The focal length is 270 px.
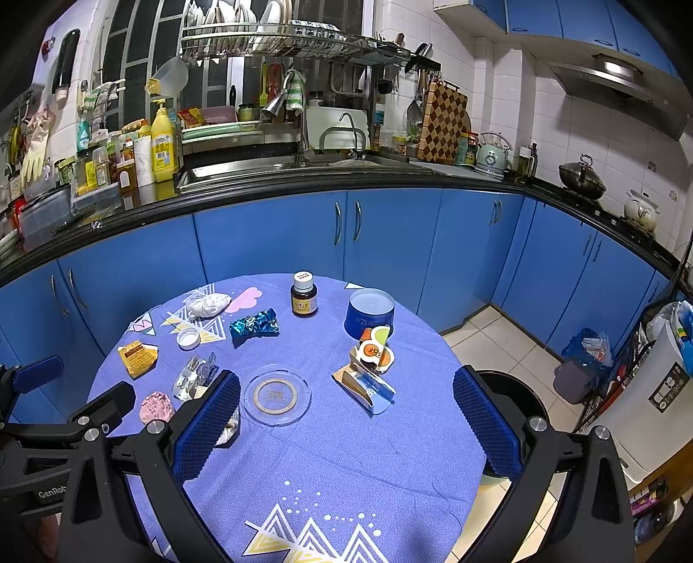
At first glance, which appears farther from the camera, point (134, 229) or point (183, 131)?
point (183, 131)

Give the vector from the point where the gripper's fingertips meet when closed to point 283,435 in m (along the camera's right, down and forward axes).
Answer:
(-0.071, 0.123, 0.135)

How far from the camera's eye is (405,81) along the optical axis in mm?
1001

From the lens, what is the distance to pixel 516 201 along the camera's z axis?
3.497 ft

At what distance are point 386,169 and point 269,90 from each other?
1.852 feet

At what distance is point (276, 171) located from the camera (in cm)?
58.5

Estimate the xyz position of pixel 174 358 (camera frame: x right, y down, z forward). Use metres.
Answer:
(-0.260, 0.097, 0.336)

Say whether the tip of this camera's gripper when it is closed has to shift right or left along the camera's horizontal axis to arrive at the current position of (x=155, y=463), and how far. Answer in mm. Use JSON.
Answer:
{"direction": "left", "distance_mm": 54}

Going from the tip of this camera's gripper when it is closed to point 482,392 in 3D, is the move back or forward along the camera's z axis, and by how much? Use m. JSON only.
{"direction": "back", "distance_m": 0.044}

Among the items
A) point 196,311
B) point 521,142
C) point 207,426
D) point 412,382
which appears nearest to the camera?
point 207,426

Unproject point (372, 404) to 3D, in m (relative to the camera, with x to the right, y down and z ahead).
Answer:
(0.031, 0.127, 0.288)

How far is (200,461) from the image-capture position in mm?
69

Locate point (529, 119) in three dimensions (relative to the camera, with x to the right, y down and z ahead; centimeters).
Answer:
(122.9, -116.9, 116.0)

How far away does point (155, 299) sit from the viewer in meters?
0.51

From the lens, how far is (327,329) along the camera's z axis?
0.42m

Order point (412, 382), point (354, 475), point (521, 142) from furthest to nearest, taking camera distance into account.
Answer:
point (521, 142), point (412, 382), point (354, 475)

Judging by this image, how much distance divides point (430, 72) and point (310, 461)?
1.61 metres

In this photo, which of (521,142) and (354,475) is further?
(521,142)

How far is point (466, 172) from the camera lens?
102.9cm

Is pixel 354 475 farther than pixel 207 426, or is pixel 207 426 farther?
pixel 354 475

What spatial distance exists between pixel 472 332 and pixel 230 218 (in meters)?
1.27

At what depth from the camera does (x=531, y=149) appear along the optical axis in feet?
3.94

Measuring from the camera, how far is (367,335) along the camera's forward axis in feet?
1.19

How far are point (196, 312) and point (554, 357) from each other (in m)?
1.64

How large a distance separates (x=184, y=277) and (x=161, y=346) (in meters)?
0.23

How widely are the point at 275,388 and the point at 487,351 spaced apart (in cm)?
121.0

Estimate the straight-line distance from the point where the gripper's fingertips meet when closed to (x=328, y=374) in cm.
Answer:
23.0
